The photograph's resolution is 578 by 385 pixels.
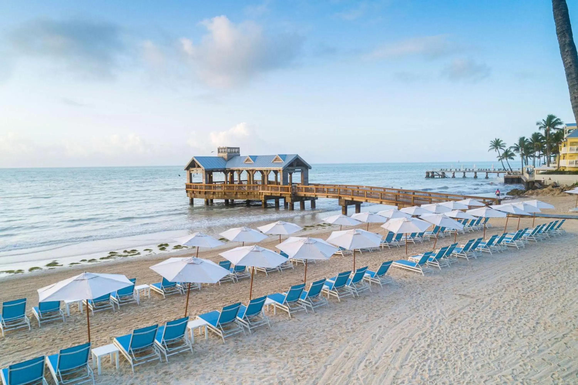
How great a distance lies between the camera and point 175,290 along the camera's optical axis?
421 inches

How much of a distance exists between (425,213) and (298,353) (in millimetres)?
12474

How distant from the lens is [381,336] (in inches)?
290

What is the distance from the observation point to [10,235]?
81.6 ft

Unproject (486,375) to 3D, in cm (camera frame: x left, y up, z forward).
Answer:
(-325, -300, 593)

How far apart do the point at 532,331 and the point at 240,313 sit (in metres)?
6.19

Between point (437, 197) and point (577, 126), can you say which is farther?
point (437, 197)

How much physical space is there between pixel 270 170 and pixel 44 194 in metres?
46.1

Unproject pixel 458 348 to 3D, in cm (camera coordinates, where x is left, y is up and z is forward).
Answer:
(-320, -295, 682)

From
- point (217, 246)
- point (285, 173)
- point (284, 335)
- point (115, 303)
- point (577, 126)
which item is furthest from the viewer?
point (285, 173)

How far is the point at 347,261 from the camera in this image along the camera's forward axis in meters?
13.8

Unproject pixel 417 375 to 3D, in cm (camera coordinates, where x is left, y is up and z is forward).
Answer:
(-212, -302, 595)

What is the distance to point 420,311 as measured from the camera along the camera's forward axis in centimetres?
862

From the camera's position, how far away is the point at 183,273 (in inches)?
306

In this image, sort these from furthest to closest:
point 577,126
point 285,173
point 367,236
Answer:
point 285,173, point 367,236, point 577,126

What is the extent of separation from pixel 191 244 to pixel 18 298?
18.6 ft

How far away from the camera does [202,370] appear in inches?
246

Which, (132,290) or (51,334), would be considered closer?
(51,334)

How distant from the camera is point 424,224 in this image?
44.4 ft

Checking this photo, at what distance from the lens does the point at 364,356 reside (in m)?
6.61

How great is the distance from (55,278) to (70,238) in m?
11.0

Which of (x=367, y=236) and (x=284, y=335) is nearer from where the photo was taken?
(x=284, y=335)

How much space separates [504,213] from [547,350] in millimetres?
10323
